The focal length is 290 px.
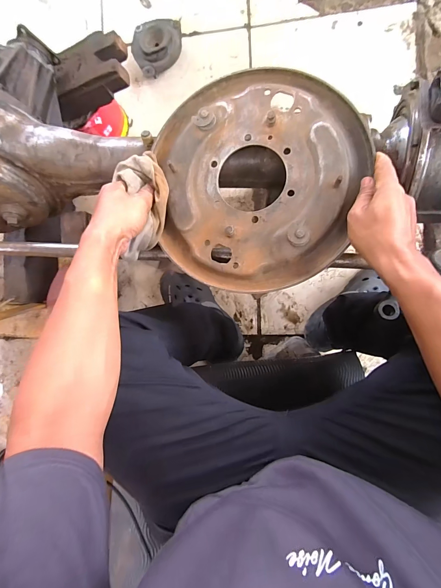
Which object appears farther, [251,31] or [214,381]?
[251,31]

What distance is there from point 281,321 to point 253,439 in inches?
16.44

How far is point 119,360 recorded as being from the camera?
32.4 centimetres

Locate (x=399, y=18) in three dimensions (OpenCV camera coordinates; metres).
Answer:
(0.424, -0.653, 0.684)

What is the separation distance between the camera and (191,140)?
0.411 m

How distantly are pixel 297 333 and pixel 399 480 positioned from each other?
43.0 centimetres

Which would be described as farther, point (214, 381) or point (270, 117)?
point (214, 381)

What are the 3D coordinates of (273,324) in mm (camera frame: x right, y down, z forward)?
(137, 80, 753)

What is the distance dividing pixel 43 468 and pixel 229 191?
69.2 cm

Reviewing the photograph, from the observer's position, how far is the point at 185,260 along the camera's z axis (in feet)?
1.356

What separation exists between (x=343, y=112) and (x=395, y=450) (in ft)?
1.390

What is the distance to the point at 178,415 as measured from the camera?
35.4 cm

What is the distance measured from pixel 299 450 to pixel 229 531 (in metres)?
0.154

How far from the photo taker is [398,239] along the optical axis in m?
0.311

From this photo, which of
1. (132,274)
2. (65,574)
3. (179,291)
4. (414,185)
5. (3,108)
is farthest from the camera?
(132,274)

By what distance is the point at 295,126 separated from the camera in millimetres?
381

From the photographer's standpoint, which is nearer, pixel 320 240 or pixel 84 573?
pixel 84 573

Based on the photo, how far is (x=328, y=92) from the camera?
0.383 metres

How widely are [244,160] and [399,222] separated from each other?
0.758 ft

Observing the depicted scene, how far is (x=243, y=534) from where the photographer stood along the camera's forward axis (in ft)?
0.757

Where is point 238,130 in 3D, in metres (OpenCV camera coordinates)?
(0.024, -0.225, 0.397)

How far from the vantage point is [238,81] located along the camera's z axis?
408 mm

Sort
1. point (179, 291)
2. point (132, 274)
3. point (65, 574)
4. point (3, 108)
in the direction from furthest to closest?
1. point (132, 274)
2. point (179, 291)
3. point (3, 108)
4. point (65, 574)
